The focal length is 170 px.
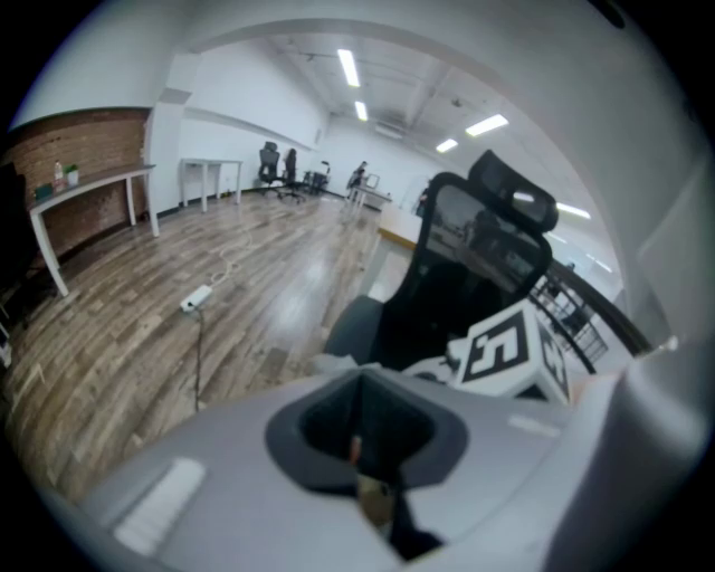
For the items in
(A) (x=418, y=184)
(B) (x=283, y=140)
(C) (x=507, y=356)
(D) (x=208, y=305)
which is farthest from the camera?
(A) (x=418, y=184)

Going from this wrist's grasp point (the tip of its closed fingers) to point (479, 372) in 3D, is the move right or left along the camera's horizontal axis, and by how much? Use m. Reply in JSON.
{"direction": "right", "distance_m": 0.071}

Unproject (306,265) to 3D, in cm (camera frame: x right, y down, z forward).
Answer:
(-50.1, -20.6, 156.7)

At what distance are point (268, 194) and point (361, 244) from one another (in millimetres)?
2709

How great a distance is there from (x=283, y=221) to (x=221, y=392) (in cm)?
229.9

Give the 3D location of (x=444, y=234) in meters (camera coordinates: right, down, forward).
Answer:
(0.262, -0.162, 0.469)

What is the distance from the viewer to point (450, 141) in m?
3.243

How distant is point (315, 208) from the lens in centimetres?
342.9

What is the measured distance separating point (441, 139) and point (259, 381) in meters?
6.506

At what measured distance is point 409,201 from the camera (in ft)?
16.440

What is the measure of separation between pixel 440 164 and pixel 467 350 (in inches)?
249.24

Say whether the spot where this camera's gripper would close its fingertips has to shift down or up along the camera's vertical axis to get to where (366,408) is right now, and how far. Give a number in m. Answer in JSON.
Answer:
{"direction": "down", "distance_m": 0.026}

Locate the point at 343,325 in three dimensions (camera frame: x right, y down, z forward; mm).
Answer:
(-28, 74, 309)

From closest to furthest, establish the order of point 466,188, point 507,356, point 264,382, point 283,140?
point 507,356 < point 466,188 < point 264,382 < point 283,140

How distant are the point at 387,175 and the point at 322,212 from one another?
314.9 centimetres

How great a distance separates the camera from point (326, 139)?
4.649 m

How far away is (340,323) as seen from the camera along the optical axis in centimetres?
31.2

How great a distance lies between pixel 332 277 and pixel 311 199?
3558 millimetres

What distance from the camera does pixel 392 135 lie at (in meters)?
4.238

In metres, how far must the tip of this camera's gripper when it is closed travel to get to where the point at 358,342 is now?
0.185

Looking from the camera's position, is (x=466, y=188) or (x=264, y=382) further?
(x=264, y=382)

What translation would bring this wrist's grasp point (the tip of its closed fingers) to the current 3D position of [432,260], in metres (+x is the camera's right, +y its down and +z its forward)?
(0.222, -0.133, 0.382)

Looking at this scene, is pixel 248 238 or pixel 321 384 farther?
pixel 248 238

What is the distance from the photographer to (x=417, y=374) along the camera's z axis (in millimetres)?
180

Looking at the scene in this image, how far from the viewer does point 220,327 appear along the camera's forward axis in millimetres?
783

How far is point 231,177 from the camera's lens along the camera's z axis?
2327 millimetres

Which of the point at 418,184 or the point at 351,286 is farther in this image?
the point at 418,184
